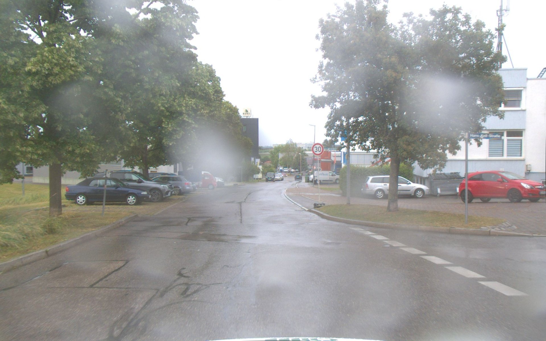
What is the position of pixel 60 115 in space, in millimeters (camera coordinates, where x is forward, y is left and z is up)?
(11758, 5559, 1269)

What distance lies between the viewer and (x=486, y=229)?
456 inches

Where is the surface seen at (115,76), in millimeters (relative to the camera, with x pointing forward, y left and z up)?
(13287, 4684, 2520)

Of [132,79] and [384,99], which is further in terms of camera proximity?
[384,99]

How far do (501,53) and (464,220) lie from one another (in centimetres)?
550

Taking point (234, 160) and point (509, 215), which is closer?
point (509, 215)

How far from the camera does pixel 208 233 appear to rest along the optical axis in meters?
11.9

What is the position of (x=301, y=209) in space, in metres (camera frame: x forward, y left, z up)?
(21.71, -1.16, -1.89)

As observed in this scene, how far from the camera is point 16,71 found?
1107cm

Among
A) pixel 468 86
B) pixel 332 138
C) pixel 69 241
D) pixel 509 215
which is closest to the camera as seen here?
pixel 69 241

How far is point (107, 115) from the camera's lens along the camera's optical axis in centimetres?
1445

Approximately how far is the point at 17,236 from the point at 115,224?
4231 millimetres

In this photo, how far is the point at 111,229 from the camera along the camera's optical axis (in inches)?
497

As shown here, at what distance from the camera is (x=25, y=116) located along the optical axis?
10.6 metres

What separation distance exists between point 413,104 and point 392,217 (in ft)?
11.4

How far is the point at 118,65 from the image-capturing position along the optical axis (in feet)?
46.2

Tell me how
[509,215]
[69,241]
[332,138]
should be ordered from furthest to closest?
[332,138] > [509,215] > [69,241]

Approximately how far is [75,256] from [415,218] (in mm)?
9780

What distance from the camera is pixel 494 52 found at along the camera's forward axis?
14.5 meters

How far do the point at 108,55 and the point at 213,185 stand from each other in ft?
111

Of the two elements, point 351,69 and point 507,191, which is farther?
point 507,191

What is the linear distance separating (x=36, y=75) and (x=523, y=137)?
3128 cm

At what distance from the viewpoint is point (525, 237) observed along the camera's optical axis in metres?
10.3
